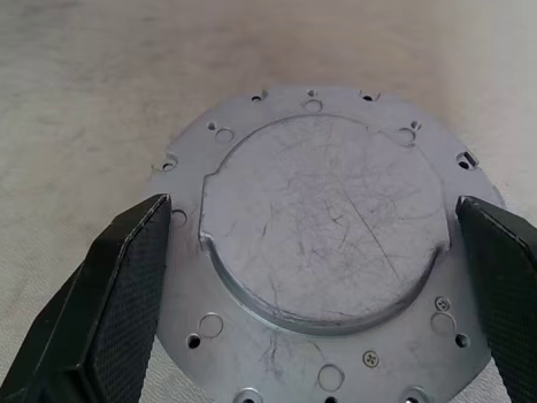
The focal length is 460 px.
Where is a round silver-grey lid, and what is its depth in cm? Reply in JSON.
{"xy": [317, 294], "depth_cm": 8.9}
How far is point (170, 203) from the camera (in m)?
0.105
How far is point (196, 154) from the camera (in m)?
0.114
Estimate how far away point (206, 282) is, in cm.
9.6
